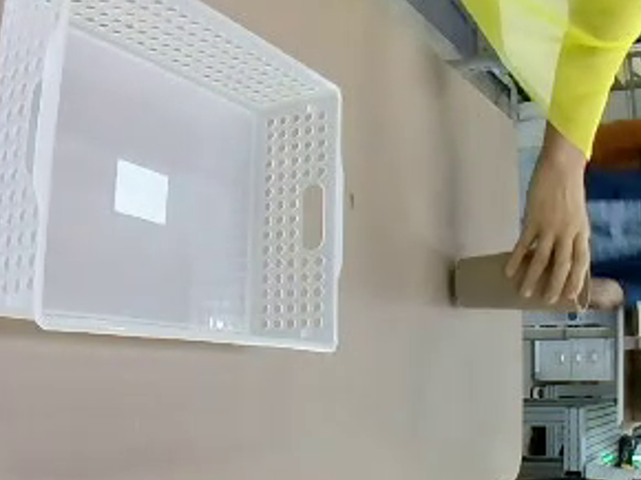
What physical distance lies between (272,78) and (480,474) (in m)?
0.677

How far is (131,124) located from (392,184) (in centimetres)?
39.5

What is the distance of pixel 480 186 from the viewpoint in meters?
1.110

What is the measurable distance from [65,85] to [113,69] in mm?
46

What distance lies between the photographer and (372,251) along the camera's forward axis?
822 millimetres

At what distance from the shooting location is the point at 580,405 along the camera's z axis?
2997 millimetres

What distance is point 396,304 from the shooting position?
2.828ft

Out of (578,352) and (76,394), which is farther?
(578,352)

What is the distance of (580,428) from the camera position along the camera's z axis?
2873mm

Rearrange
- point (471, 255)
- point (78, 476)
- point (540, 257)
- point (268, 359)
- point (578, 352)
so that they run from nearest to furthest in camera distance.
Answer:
point (78, 476)
point (268, 359)
point (540, 257)
point (471, 255)
point (578, 352)

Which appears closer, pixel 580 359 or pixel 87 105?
pixel 87 105

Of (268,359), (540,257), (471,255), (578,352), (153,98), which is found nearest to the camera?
(153,98)

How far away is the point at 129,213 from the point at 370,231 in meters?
0.339

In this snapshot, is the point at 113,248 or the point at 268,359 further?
the point at 268,359

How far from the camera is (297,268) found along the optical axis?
0.630 meters

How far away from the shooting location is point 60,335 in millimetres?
472

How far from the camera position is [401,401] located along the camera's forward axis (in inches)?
33.62

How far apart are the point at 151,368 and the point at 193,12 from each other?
0.785 ft

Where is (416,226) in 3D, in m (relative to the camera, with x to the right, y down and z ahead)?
(0.110, -0.016, 0.919)

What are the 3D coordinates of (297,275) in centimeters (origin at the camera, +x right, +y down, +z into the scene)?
(-1.8, 2.7, 62.9)

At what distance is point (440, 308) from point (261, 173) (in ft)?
1.277

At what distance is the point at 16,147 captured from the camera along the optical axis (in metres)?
0.406

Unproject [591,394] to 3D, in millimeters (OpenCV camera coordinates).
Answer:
(1196, 668, 3351)
